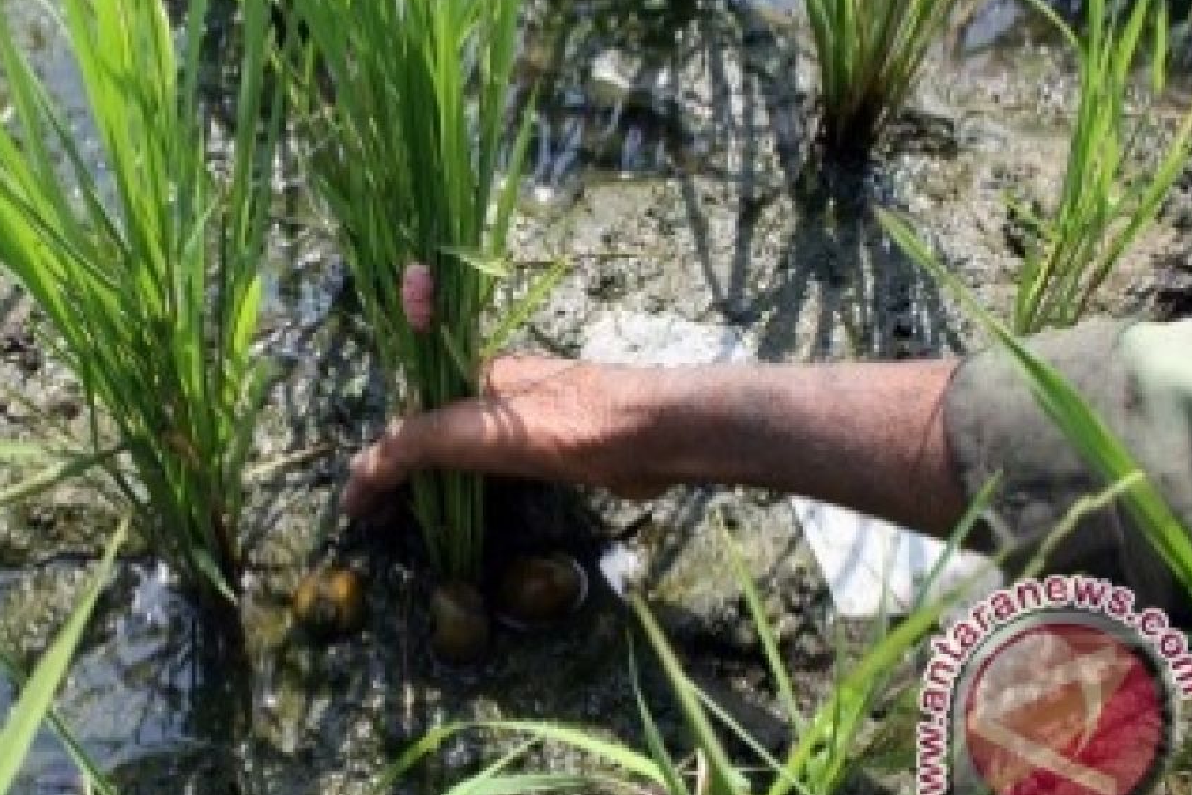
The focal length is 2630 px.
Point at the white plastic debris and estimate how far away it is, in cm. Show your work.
Position in the image: (828, 530)
Edge pixels: (610, 312), (940, 591)
Size in pixels = sqrt((940 - 610)**2 + (591 - 312)**2) = 432 px
True size ~ 22.0 cm
Distance from the camera = focal length * true size / size in pixels = 2630 * 22.0 / 432 = 133.9 cm
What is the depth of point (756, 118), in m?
1.566
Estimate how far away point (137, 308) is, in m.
1.161
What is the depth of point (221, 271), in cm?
122.4
